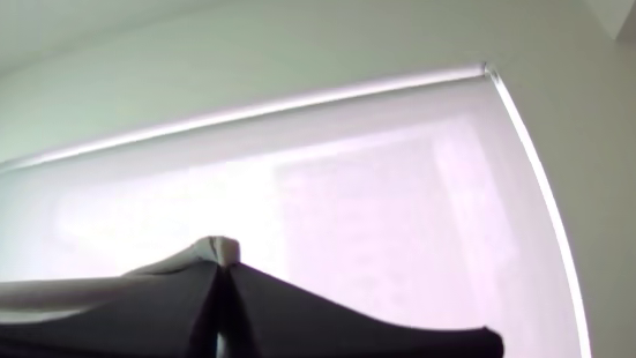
Q: Distance of the spot at (x=539, y=98) from camera < 59 cm? (yes/no)
A: No
Q: Compute the depth of the spot at (x=515, y=46) in camera coordinates. Give it in cm. Answer in a sentence.
A: I'd estimate 92.2 cm.
Q: Estimate the camera's range to the spot at (x=373, y=155). Give it in cm. Answer in a sentence.
A: I'd estimate 81.5 cm.
Q: Depth-wise, the spot at (x=454, y=157) or the spot at (x=191, y=289): which comes first? Tell me briefly.
A: Should be the spot at (x=191, y=289).
Q: depth from camera for the spot at (x=227, y=163)
Give it in cm. Tell me briefly.
A: 79.5 cm, roughly.
Q: Let me know the depth of the spot at (x=398, y=61). Give it in cm. Tell me briefly.
A: About 87.5 cm from the camera.
